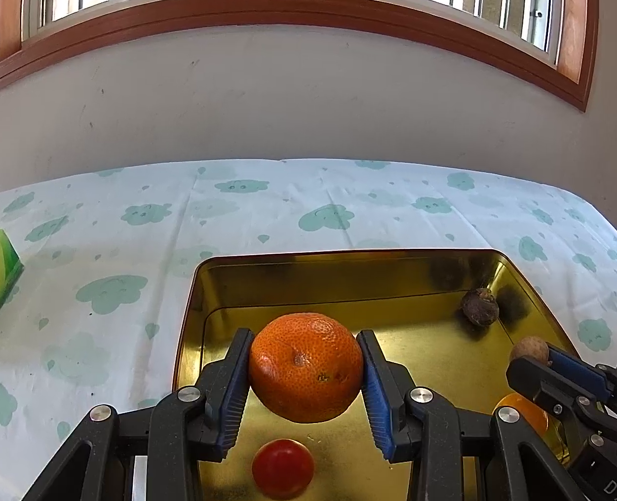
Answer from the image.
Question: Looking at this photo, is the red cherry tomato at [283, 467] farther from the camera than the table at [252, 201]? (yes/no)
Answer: no

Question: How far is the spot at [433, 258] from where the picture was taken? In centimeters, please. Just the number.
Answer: 21

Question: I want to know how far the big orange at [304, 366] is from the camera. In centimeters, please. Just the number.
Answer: 9

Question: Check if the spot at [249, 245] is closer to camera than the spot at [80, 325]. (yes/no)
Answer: no

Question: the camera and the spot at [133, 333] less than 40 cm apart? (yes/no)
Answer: yes

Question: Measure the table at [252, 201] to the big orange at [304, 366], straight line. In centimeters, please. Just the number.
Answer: 28

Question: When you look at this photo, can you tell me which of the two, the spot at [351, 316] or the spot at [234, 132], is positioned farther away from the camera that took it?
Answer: spot at [234, 132]

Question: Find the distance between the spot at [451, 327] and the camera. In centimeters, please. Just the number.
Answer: 22

